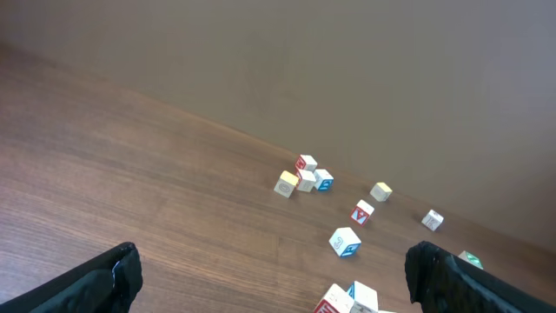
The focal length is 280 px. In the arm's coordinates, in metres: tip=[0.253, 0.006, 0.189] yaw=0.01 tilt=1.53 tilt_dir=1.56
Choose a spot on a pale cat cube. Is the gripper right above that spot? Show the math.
Pale cat cube: at (363, 295)
Spot straight below the gripper: below the picture
Gap right in the picture ≈ 0.186 m
Gap up in the picture ≈ 0.150 m
Picture right, in the arm's axes = (cos(yaw), sin(yaw)) = (cos(0.01), sin(0.01)) = (1.000, 0.010)
Picture up, in the arm's axes = (-sin(yaw), cos(yaw)) = (-0.010, 1.000)
Move = gap right × picture right + gap up × picture up = 0.186 × (1.000, 0.010) + 0.150 × (-0.010, 1.000) = (0.184, 0.152) m
Target = tip + move = (0.253, 0.006) + (0.184, 0.152) = (0.437, 0.158) m
Distance to move = √(0.184² + 0.152²) = 0.239 m
Lined up (within 0.02 m)? 0.239 ≥ 0.02, so no
